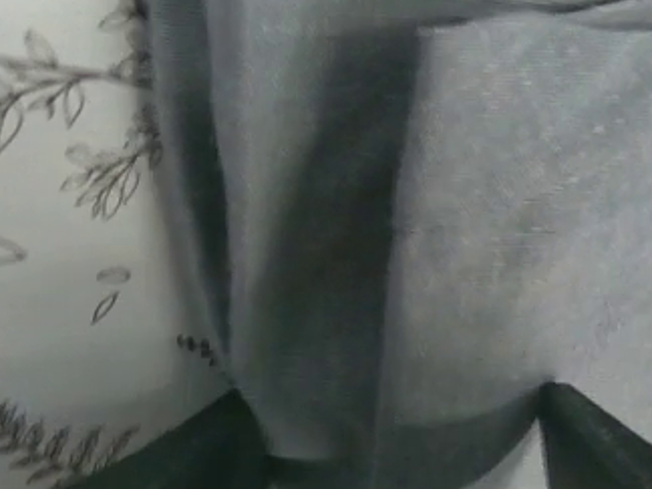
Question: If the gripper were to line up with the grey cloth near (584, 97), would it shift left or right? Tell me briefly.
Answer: Right!

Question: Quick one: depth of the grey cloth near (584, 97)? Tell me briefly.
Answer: Close to 10.4 cm.

